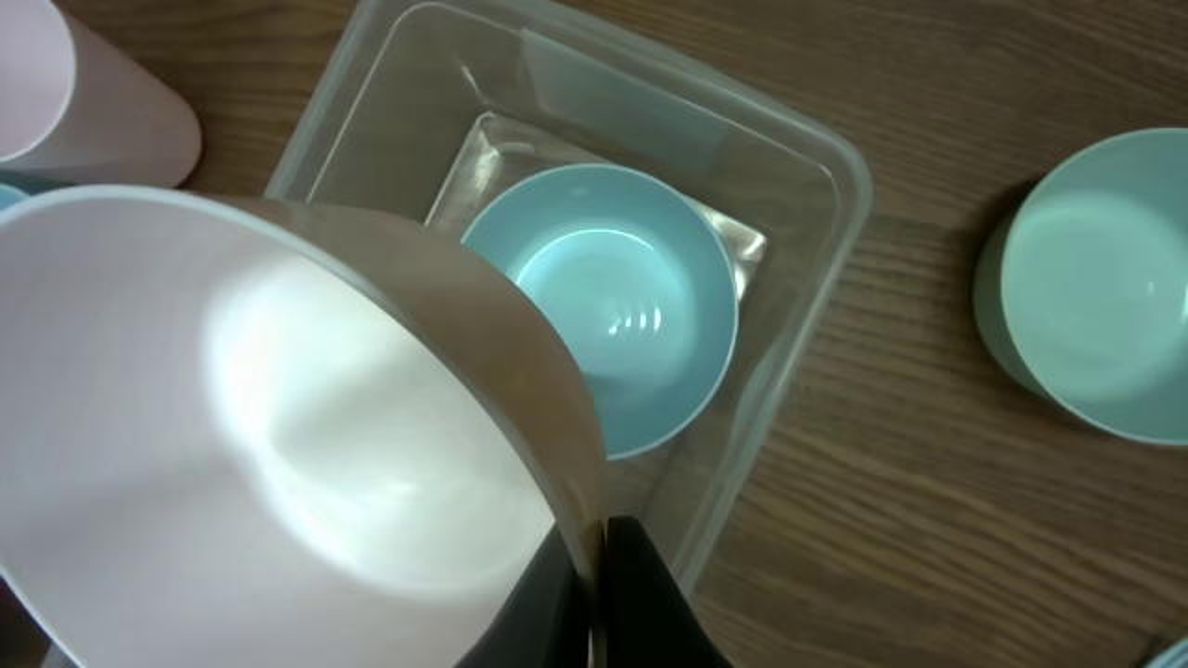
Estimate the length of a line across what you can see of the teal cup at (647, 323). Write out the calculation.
Real span ≈ 11.6 cm
Endpoints: (545, 173), (703, 405)
Span in pixels = √((703 − 545)² + (405 − 173)²) = 281 px
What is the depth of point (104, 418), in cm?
12.1
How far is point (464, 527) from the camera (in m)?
0.144
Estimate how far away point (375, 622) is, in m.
0.141
